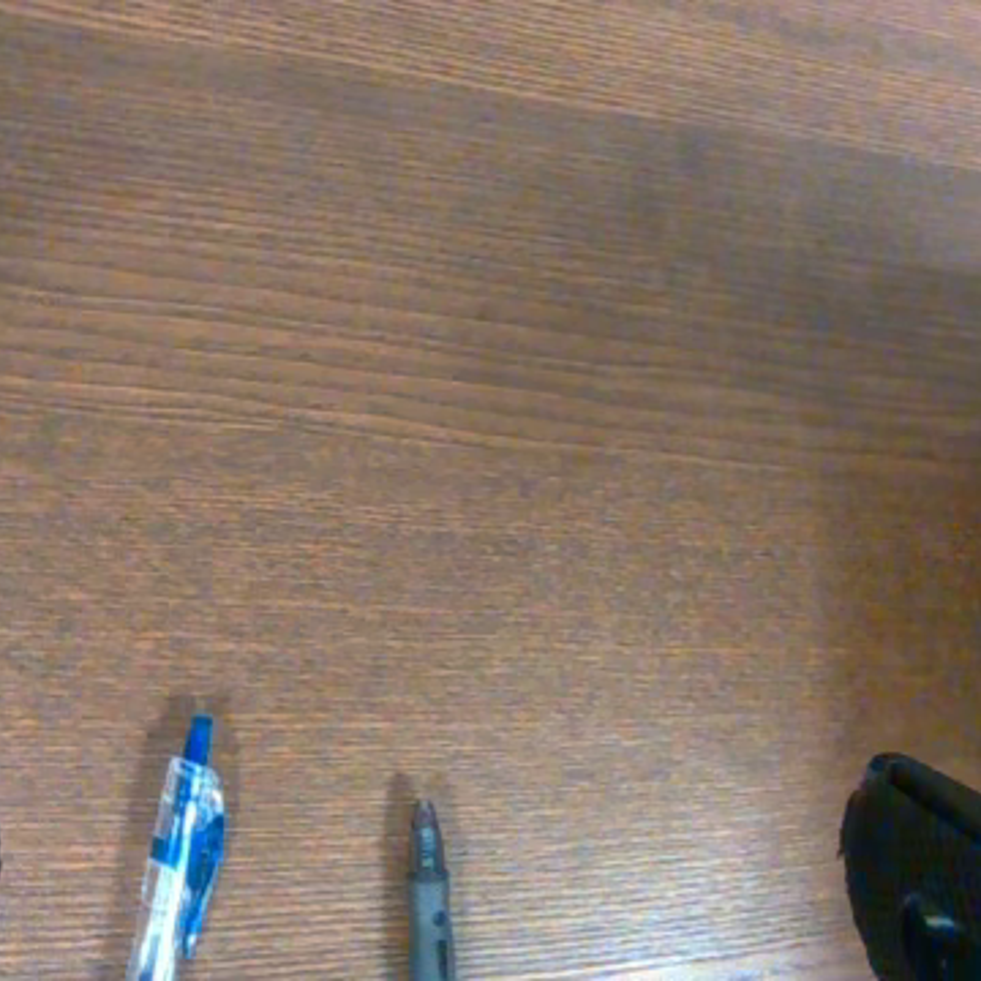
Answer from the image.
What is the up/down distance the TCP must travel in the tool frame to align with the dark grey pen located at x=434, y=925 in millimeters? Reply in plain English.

In the end effector frame, the vertical misalignment between the approach axis and the dark grey pen located at x=434, y=925 is 117 mm down.

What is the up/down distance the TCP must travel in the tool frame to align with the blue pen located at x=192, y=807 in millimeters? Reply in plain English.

In the end effector frame, the vertical misalignment between the approach axis and the blue pen located at x=192, y=807 is 83 mm down.

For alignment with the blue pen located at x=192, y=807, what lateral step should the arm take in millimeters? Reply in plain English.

Relative to the jaws, the side-to-side position of the blue pen located at x=192, y=807 is 55 mm left.

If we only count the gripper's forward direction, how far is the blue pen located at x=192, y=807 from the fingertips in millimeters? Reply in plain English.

The gripper's remaining advance to be level with the blue pen located at x=192, y=807 is 81 mm.

